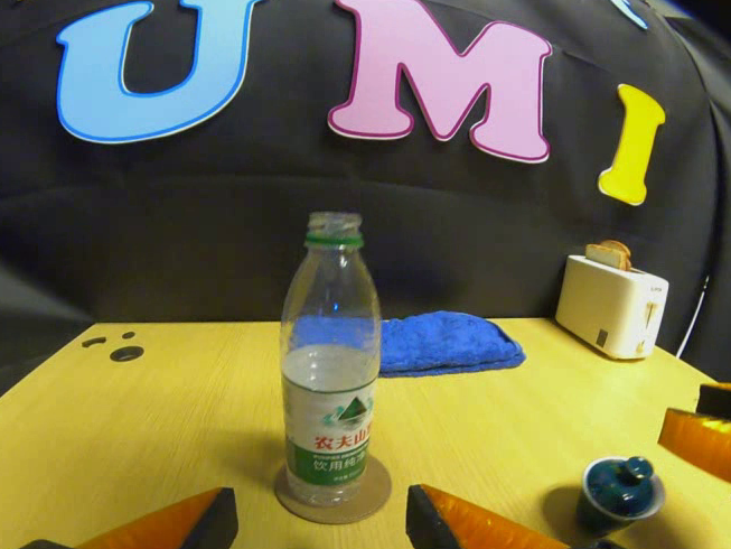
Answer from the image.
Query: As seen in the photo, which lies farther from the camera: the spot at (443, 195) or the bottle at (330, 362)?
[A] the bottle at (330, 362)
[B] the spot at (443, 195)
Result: [B] the spot at (443, 195)
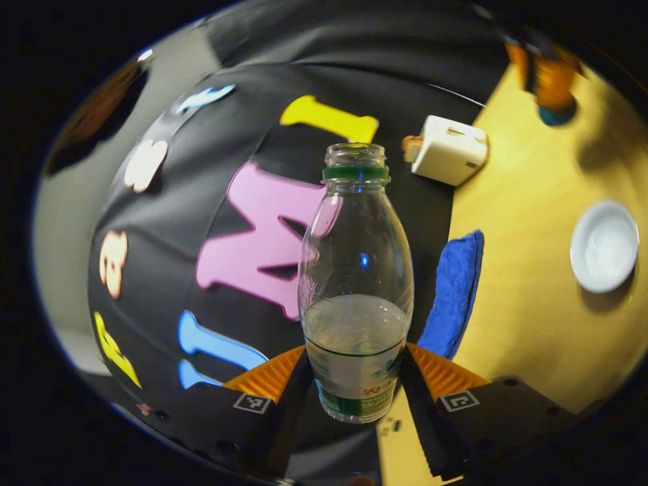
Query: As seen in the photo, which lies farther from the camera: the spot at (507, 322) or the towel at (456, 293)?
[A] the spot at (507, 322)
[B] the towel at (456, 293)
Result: [B] the towel at (456, 293)
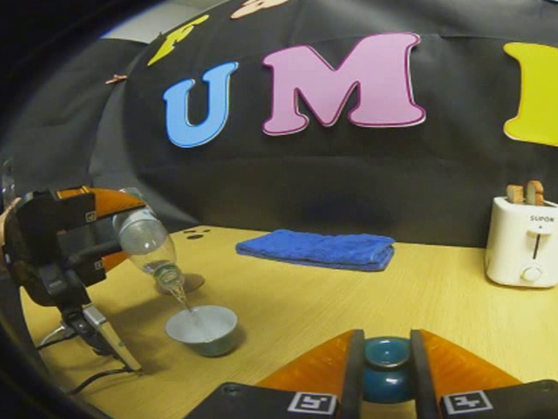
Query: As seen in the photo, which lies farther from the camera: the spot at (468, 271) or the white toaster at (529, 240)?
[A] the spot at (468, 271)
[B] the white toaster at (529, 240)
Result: [A] the spot at (468, 271)
